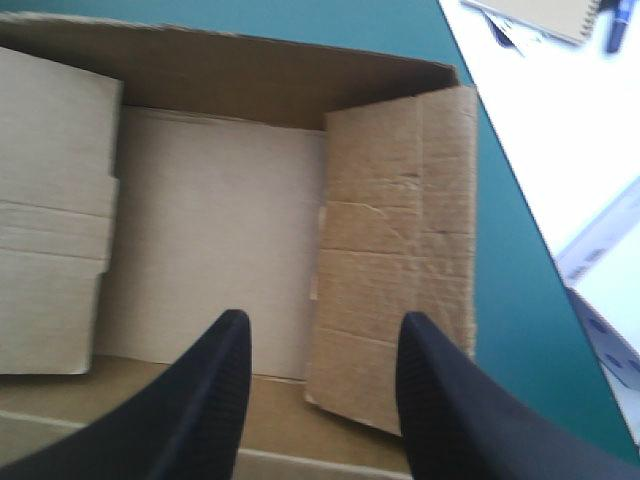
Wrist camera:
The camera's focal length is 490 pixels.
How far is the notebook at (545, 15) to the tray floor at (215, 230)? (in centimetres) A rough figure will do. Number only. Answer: 33
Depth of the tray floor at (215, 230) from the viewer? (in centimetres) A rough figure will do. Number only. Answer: 35
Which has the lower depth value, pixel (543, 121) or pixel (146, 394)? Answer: pixel (146, 394)
